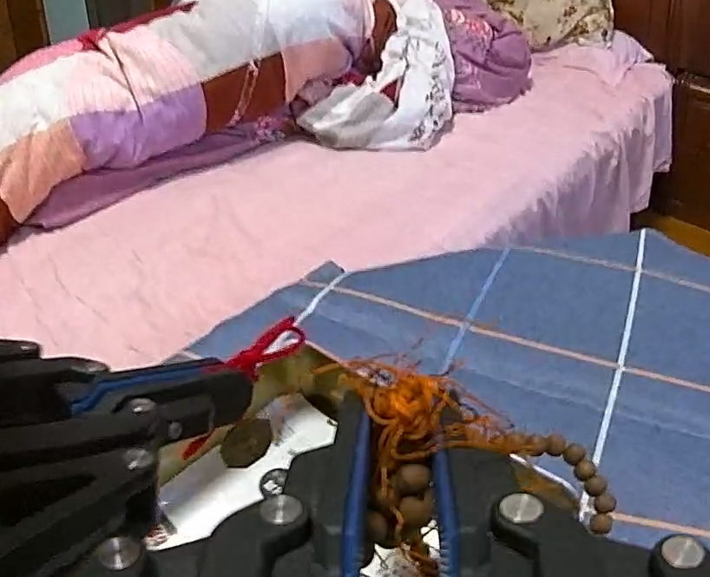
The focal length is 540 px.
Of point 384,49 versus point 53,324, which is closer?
point 53,324

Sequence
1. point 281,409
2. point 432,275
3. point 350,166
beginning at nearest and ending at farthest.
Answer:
point 281,409
point 432,275
point 350,166

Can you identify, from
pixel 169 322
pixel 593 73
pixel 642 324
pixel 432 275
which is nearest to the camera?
pixel 642 324

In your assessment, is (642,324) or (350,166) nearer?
(642,324)

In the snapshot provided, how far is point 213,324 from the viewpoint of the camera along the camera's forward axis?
1.852 feet

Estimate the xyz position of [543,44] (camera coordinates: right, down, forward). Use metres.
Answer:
(0.542, -0.711, 1.366)

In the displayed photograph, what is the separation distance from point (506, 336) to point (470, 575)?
24.0cm

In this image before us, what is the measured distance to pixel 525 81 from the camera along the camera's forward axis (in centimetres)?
114.1

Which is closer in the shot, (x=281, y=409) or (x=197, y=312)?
(x=281, y=409)

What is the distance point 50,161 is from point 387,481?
840mm

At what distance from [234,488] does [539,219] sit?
701 mm

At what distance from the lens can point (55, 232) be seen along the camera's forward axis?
30.41 inches

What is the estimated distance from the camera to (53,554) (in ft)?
0.25

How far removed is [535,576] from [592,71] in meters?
1.50

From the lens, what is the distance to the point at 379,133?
0.90m

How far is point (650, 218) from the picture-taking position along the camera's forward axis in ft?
4.80

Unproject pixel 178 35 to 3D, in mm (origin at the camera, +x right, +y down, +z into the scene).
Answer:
(-312, -433, 812)

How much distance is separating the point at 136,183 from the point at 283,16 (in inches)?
15.15

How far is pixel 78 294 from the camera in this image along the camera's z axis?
630mm

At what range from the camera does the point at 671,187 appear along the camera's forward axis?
1.42 m

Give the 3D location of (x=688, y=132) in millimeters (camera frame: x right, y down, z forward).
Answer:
(983, -461, 1305)

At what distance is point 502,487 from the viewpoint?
0.273ft

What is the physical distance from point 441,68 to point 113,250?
0.69m
